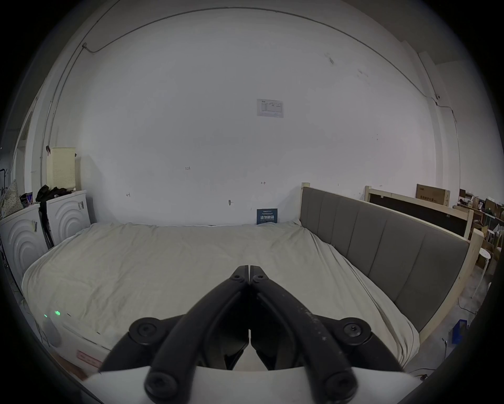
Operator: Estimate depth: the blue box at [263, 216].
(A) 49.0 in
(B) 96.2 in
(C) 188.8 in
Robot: (A) 49.0 in
